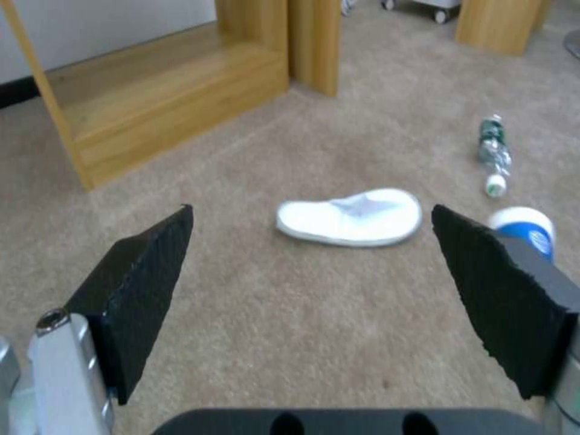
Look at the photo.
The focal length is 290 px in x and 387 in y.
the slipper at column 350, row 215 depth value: 52.9 cm
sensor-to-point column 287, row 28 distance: 87.4 cm
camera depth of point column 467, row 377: 37.6 cm
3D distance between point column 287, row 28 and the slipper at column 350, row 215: 55.8 cm
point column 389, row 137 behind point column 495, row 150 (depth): 12.3 cm
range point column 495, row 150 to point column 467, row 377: 39.6 cm
